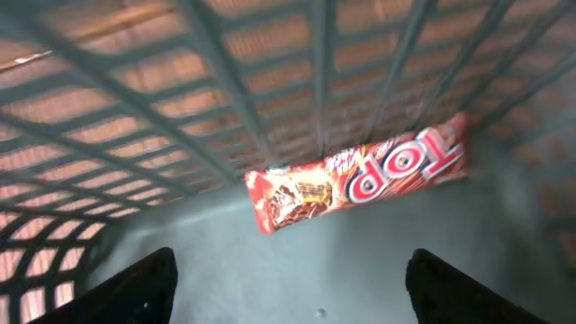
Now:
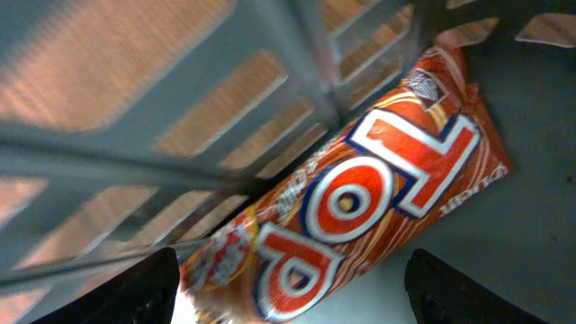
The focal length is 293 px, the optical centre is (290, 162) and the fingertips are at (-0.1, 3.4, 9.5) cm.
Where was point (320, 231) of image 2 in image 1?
[385, 168]
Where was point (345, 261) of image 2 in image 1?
[389, 186]
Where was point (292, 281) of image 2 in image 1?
[366, 185]
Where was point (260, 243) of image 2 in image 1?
[362, 163]
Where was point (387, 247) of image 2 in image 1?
[408, 187]
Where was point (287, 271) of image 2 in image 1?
[365, 180]
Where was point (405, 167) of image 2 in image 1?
[429, 156]
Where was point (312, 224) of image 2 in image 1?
[385, 164]
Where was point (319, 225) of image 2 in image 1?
[387, 165]
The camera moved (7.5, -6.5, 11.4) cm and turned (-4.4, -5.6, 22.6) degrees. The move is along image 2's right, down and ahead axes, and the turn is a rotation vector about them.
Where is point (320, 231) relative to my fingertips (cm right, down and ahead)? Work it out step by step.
Match in image 1: (385, 168)
Lens distortion: small
Without the rotation = (385, 168) rotated by (4.4, 5.6, -22.6) degrees = (408, 101)
Disparity in y = 101 - 231 = -130 px
Pixels from centre = 101 - 162 = -61 px
Depth = (focal length * move down - pixels from centre * move ahead) / disparity = (293 * (-6.5) - (-61) * 11.4) / (-130) = (-1904.5 - (-695.4)) / (-130) = -1209.1 / (-130) = 9.3 cm
Right of the camera = (x - centre x) * depth / focal length = (320 - 290) * 9.3 / 293 = 1.0 cm
Down from the camera = (y - centre y) * depth / focal length = (231 - 162) * 9.3 / 293 = 2.2 cm
Offset = (right, down, depth) - fingertips = (1.0, 2.2, 9.3) - (-0.1, 3.4, 9.5) = (1.1, -1.2, -0.2) cm
Between the fingers? maybe
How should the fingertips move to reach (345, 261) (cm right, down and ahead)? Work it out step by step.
Match in image 1: (389, 186)
Lens distortion: small
Without the rotation = (389, 186) rotated by (4.4, 5.6, -22.6) degrees = (419, 117)
Disparity in y = 117 - 261 = -144 px
Pixels from centre = 117 - 162 = -45 px
Depth = (focal length * move down - pixels from centre * move ahead) / disparity = (293 * (-6.5) - (-45) * 11.4) / (-144) = (-1904.5 - (-513)) / (-144) = -1391.5 / (-144) = 9.7 cm
Right of the camera = (x - centre x) * depth / focal length = (345 - 290) * 9.7 / 293 = 1.8 cm
Down from the camera = (y - centre y) * depth / focal length = (261 - 162) * 9.7 / 293 = 3.3 cm
Offset = (right, down, depth) - fingertips = (1.8, 3.3, 9.7) - (-0.1, 3.4, 9.5) = (1.9, -0.1, 0.2) cm
Between the fingers? yes
